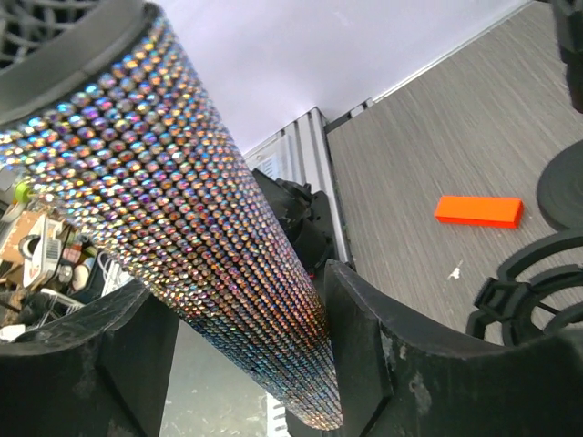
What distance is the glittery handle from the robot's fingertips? roughly 9.0cm
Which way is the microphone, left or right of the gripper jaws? left
